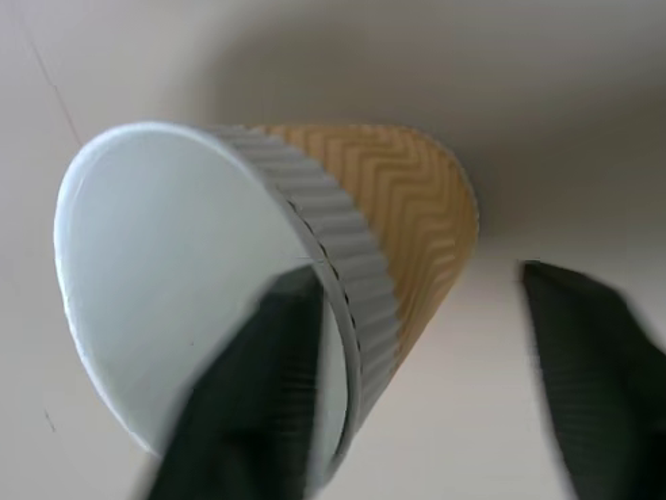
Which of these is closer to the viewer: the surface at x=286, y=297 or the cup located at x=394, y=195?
surface at x=286, y=297
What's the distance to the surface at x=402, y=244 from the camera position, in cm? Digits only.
10.9
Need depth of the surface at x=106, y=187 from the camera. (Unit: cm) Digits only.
11.8
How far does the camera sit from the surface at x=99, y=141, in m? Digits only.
0.111
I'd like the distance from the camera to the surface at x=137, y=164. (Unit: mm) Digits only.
115
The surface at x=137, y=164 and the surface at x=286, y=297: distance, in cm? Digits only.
5.4
